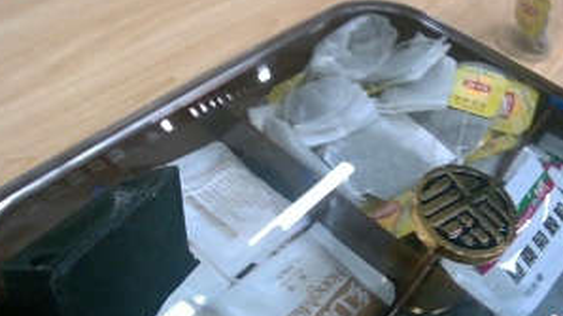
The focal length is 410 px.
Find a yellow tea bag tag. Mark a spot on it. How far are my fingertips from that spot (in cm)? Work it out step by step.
Where the fingertips would meet: pixel (378, 197), depth ≈ 11.4 cm
Yellow tea bag tag: pixel (478, 89), depth ≈ 21.7 cm
Ahead = object depth - fingertip depth = 21.7 - 11.4 = 10.3 cm
Right of the fingertips ≈ 6.2 cm
Down from the fingertips ≈ -5.0 cm
Total distance = √(ahead² + right² + down²) = √(10.3² + 6.2² + (-5.0)²) = 13.0 cm
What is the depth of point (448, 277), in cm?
15.2
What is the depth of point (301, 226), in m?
0.188
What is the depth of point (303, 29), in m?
0.217
